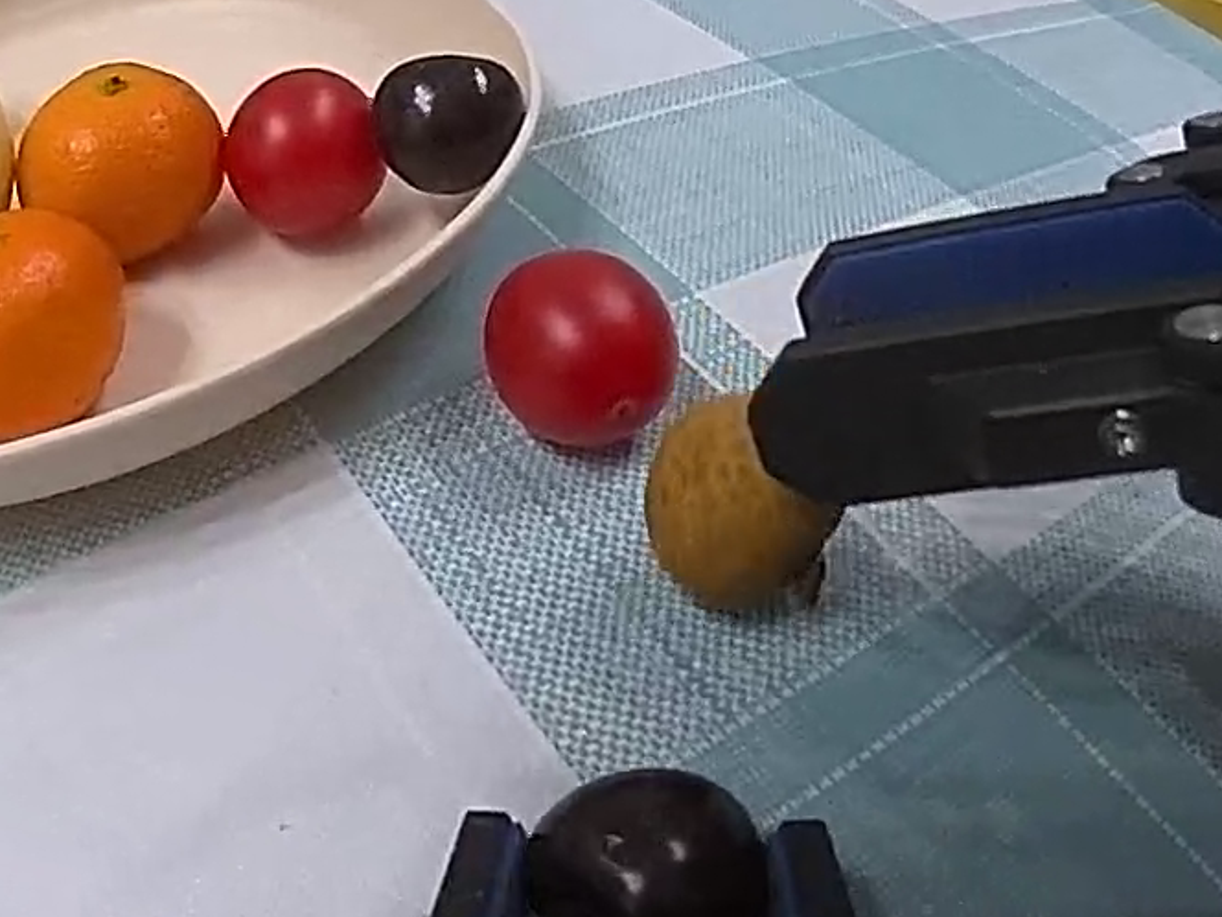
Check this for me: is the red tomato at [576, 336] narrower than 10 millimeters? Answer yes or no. No.
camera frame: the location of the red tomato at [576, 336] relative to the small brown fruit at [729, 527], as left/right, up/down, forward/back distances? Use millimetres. 20 left, then 28 up, then 19 forward
